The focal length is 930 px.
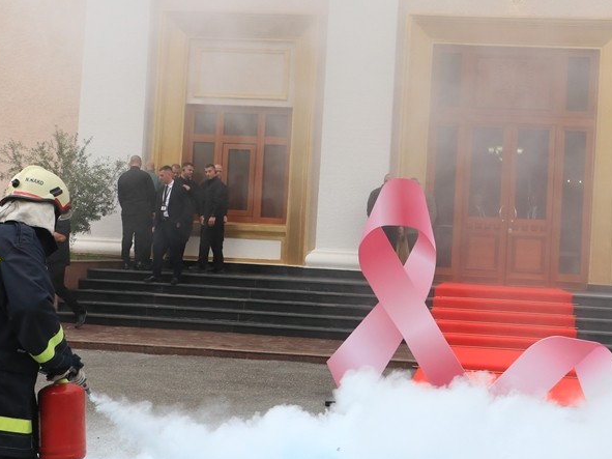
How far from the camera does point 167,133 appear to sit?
1349 centimetres

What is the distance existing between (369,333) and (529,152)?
818 cm

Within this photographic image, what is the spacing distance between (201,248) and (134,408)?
8.39m

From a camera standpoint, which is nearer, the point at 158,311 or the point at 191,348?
the point at 191,348

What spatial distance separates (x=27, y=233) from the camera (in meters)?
3.38

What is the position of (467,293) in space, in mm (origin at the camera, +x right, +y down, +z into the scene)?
(2063, 820, 11782)

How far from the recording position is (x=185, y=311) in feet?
37.5

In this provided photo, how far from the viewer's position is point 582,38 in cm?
1229

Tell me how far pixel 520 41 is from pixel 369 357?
27.7 ft

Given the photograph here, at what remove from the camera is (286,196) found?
43.7ft

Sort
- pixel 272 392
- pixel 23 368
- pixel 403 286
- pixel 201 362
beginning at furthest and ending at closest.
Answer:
pixel 201 362
pixel 272 392
pixel 403 286
pixel 23 368

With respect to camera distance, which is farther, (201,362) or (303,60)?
(303,60)

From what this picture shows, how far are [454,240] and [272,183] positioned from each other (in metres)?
2.72

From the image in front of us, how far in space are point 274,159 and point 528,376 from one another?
9.20 meters

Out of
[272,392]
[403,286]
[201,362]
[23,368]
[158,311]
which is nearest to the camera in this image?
[23,368]

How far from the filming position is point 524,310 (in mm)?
11267

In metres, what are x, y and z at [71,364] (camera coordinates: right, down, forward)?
(-0.81, 0.47, 3.33)

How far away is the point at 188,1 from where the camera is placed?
12.9 metres

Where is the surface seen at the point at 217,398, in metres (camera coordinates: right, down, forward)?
(-0.65, 1.26, 7.07)

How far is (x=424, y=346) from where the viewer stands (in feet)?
16.0

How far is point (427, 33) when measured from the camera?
12669mm

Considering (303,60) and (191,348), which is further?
(303,60)

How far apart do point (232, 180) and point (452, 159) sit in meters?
3.19
